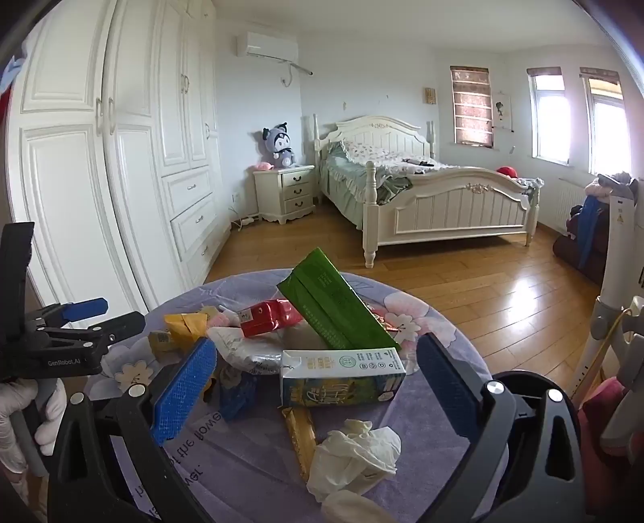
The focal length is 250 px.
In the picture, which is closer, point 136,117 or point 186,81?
point 136,117

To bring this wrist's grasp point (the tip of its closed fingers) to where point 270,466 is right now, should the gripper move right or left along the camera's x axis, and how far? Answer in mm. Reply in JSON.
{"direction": "left", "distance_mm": 43}

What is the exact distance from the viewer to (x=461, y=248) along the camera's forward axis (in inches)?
72.84

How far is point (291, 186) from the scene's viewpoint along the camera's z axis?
2.62m

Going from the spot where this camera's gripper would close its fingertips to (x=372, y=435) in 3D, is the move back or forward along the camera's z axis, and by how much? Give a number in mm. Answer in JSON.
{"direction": "forward", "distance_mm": 44}

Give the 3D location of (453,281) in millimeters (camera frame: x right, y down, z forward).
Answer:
(884, 80, 1417)

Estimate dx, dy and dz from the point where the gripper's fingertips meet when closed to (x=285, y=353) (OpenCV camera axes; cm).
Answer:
(-3.0, 4.5, 10.1)

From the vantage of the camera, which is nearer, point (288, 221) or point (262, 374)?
point (262, 374)

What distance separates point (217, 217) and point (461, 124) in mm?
3751

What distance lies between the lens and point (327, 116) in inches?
116.85

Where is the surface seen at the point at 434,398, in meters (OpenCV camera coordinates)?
(0.128, 0.140, 0.219)

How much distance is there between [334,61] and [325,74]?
267 mm

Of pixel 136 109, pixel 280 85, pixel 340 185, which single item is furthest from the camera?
pixel 280 85

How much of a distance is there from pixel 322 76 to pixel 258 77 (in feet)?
3.15

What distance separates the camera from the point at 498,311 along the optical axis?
3.621ft

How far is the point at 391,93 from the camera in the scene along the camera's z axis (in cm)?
287.1

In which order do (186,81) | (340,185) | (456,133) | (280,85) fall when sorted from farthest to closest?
(456,133) → (280,85) → (340,185) → (186,81)

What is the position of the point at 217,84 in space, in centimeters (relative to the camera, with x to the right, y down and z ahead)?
(-108.2, -202.4, 198.7)

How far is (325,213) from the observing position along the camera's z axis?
2886 mm

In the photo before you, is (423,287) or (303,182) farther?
(303,182)

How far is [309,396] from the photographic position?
21.4 centimetres

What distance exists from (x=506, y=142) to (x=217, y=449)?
425.4 cm

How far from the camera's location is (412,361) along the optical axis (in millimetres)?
273

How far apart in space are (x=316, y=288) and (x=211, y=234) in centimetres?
180.2

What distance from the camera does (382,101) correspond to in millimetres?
2931

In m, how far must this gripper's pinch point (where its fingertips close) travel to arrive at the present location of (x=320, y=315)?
0.14

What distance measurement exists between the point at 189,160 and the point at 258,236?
113.3 cm
